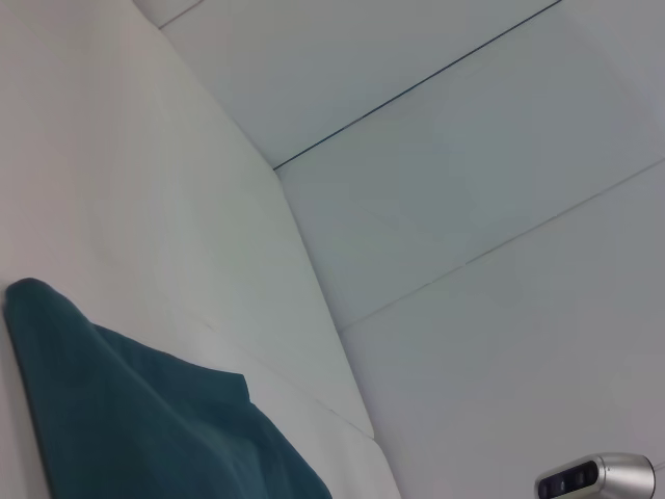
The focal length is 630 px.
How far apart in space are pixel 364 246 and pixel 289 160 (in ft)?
0.85

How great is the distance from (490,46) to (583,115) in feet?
0.76

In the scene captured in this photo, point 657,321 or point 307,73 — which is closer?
point 657,321

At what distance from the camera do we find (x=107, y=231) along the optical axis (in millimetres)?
471

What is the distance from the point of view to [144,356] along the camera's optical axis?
0.43 metres

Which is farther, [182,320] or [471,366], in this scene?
[471,366]

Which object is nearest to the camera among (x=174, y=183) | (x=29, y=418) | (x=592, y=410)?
(x=29, y=418)

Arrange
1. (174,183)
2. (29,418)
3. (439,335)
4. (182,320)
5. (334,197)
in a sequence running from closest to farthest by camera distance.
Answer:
(29,418) → (182,320) → (174,183) → (439,335) → (334,197)

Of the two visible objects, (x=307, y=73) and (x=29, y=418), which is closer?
(x=29, y=418)

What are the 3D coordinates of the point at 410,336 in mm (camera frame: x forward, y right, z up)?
(997, 134, -130)

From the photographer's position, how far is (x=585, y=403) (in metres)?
0.85

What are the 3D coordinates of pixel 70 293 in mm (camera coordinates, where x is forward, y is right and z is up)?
(386, -154, -24)

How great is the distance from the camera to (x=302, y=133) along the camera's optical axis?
1195mm

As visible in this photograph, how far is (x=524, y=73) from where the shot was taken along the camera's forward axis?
1.10m

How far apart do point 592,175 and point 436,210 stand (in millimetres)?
244

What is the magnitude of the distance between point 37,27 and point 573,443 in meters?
0.78

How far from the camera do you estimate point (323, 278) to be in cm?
110.6

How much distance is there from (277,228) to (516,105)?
46.0cm

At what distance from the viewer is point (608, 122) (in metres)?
1.00

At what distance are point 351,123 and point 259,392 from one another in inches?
29.07

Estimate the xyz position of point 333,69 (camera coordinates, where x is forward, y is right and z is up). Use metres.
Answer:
(1.098, 0.013, 0.320)

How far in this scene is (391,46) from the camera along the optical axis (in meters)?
1.10

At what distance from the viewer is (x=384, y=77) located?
115.1 cm
